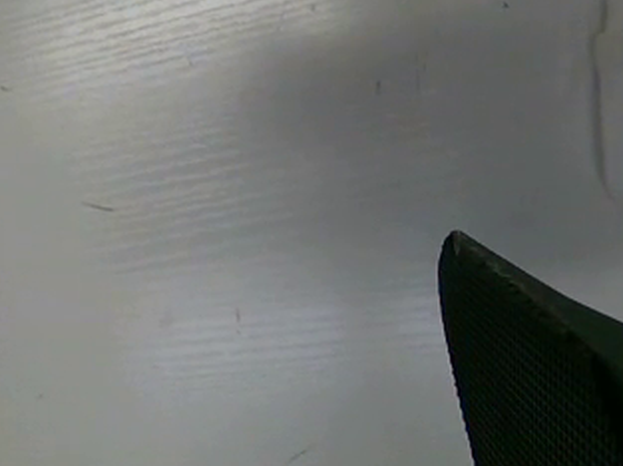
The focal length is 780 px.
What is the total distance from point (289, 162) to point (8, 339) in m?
0.140

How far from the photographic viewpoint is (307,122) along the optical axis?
0.926 ft

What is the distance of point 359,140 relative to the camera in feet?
0.929

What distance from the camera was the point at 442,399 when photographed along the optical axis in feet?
1.024

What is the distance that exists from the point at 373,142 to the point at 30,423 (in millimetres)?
187

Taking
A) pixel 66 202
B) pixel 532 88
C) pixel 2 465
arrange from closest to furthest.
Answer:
pixel 532 88
pixel 66 202
pixel 2 465

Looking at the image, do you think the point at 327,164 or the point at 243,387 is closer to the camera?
the point at 327,164

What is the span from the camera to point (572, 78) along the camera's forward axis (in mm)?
271

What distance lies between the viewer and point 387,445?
32.0 centimetres

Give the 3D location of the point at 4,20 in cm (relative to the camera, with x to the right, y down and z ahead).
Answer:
(-11.5, -7.9, 27.8)

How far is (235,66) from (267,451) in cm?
15.5

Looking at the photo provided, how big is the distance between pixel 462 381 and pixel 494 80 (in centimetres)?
16.2

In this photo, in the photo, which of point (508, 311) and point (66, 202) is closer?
point (508, 311)

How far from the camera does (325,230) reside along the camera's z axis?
295 mm

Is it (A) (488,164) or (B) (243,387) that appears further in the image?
(B) (243,387)

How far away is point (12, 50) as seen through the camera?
281 millimetres

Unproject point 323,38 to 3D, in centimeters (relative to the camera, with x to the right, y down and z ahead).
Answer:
(0.4, -6.8, 27.3)

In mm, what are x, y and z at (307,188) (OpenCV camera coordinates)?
(-2, -17, 290)

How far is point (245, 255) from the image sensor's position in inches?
11.81

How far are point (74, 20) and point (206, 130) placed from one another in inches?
2.49

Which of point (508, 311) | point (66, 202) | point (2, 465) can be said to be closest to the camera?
point (508, 311)

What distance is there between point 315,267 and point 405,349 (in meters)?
0.046

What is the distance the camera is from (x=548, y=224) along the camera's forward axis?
0.944 ft
